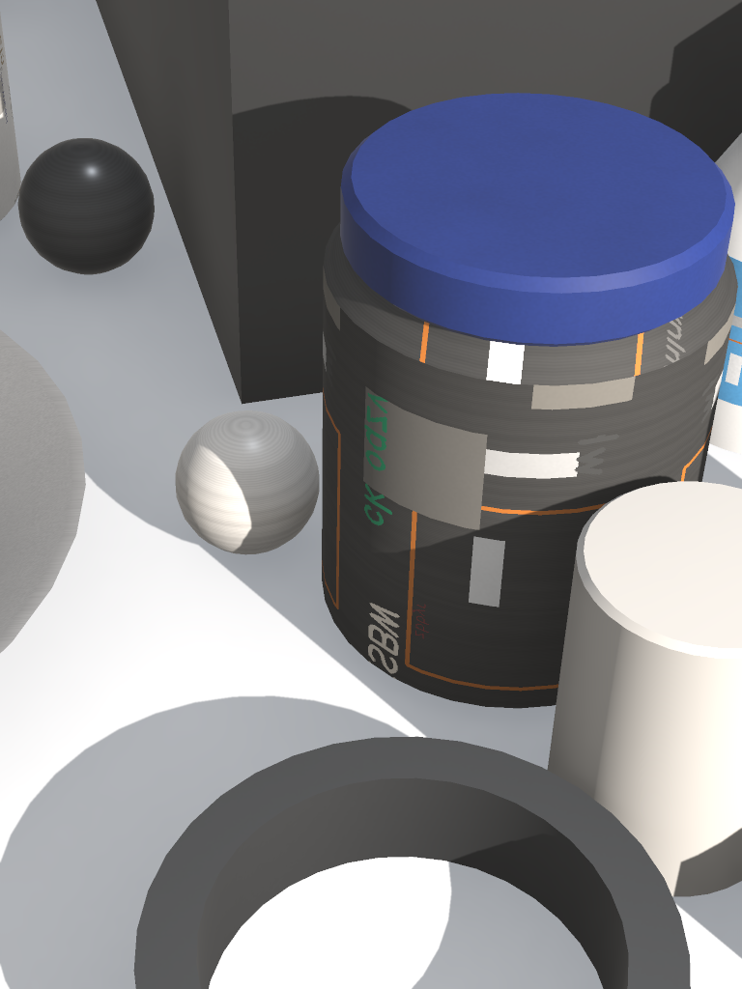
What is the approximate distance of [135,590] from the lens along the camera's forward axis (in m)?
0.402

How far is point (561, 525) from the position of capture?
335 mm

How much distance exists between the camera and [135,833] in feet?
1.135

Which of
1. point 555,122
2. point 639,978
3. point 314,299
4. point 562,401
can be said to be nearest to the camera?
point 639,978

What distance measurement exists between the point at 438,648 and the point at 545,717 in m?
0.032

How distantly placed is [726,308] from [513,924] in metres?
0.128

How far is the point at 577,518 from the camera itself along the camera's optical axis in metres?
0.334

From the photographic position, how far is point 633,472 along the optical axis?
13.06 inches

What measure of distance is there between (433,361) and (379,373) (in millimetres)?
14

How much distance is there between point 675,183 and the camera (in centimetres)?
33.1

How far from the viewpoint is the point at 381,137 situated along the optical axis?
343mm

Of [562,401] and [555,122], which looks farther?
[555,122]

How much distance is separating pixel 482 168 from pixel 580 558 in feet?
0.267

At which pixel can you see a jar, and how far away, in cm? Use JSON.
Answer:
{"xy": [508, 372], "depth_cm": 31.3}

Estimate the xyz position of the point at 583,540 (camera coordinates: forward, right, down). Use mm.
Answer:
(315, 39, 9)

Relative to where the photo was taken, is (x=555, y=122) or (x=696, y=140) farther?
(x=696, y=140)

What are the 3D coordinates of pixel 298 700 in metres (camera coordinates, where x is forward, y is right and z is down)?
(0.376, -0.016, 0.046)

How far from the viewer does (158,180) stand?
0.555 meters
